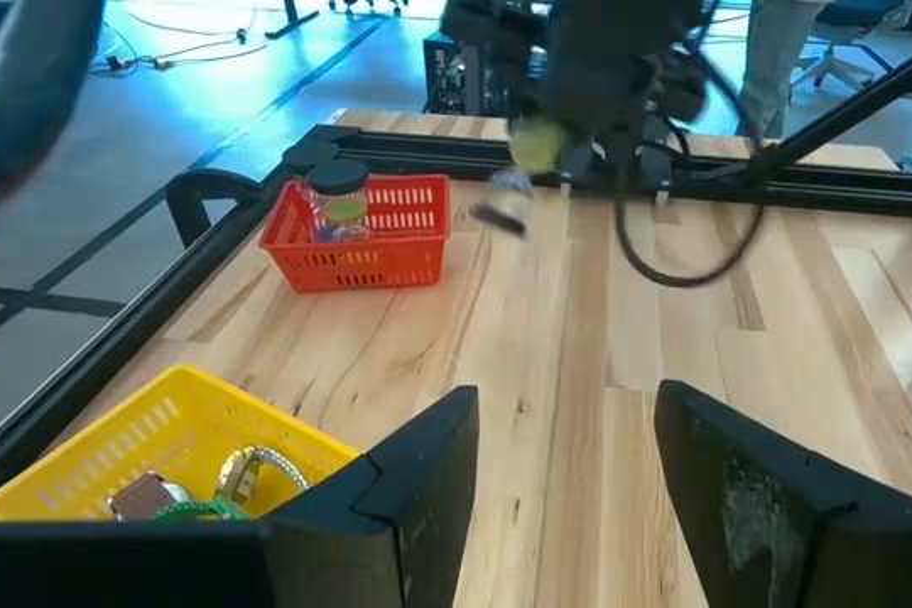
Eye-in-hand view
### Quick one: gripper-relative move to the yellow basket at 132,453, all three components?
left by 9.4 inches, down by 5.2 inches and forward by 6.7 inches

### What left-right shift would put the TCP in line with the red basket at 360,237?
left by 5.9 inches

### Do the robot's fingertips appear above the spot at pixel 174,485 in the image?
yes

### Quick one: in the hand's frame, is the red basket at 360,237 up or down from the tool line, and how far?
down by 1.8 inches

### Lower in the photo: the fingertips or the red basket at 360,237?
the fingertips

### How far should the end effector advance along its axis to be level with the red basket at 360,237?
around 14.0 inches

